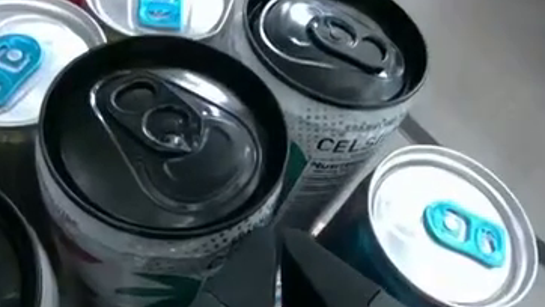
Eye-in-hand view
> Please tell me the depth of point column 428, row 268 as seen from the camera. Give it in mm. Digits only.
129
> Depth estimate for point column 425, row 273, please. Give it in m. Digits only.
0.127
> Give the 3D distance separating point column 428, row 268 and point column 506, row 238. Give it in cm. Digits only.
2.9
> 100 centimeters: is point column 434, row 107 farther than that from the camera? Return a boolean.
true
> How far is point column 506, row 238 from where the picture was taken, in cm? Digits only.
14.1
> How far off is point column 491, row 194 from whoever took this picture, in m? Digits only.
0.149
